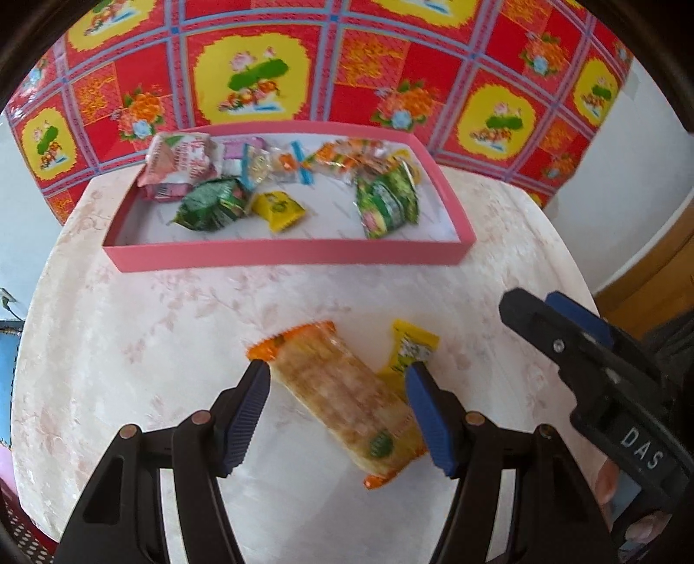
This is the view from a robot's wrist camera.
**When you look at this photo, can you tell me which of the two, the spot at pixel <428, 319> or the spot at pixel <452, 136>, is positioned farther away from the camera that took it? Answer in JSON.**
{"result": "spot at pixel <452, 136>"}

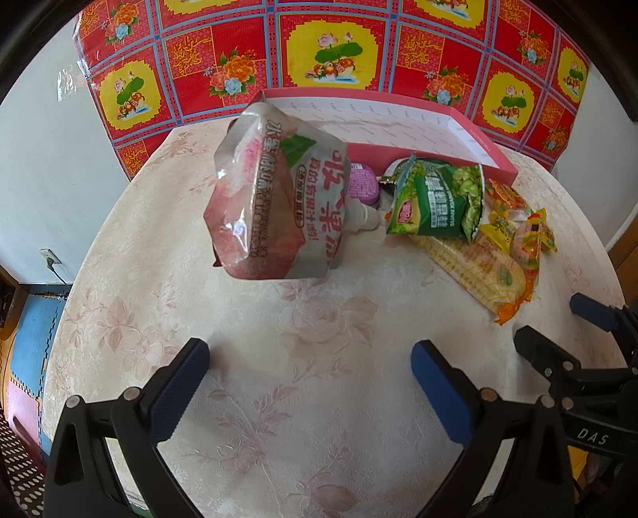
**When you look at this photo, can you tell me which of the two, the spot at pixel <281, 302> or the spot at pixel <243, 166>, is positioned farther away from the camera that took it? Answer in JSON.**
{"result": "spot at pixel <281, 302>"}

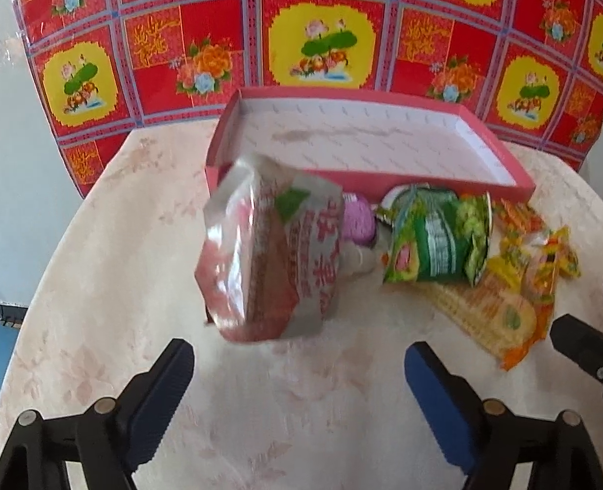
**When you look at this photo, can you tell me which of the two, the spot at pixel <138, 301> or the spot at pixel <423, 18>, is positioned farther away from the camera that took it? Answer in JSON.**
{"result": "spot at pixel <423, 18>"}

